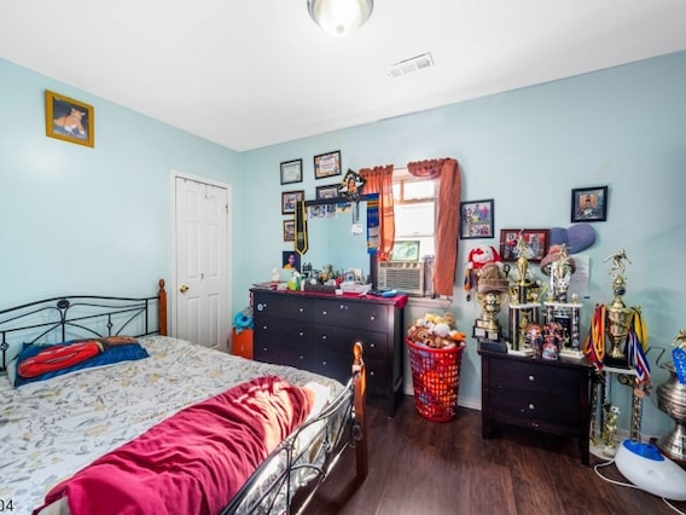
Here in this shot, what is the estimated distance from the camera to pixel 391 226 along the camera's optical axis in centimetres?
283

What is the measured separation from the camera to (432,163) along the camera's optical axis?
8.61ft

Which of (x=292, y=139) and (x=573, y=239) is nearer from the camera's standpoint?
(x=573, y=239)

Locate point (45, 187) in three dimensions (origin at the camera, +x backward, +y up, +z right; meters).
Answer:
(-2.15, 0.54, -2.33)

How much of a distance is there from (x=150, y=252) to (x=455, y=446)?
3218 mm

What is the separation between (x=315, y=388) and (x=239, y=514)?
79 centimetres

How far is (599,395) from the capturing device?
2.10 m

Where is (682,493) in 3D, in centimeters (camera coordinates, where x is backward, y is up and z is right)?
(-161, -129, 185)

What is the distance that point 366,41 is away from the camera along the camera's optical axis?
1.85m

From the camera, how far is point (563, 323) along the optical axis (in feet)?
6.86

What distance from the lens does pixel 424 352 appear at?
2.35 meters

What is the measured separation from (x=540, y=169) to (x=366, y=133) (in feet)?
5.29

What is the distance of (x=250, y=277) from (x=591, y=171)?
365 centimetres

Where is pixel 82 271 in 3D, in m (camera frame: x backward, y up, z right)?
(-2.37, -0.12, -2.23)

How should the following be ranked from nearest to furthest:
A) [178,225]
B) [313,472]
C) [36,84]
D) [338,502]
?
[313,472]
[338,502]
[36,84]
[178,225]

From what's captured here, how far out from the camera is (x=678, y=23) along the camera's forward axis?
5.77 ft

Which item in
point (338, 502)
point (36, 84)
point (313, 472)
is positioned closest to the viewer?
point (313, 472)

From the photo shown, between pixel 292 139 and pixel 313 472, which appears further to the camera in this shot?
pixel 292 139

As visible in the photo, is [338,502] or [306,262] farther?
[306,262]

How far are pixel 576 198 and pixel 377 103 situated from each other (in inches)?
71.6

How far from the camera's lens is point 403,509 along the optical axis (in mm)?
1559

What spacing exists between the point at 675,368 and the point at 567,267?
2.61 ft

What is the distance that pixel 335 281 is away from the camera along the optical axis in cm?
297
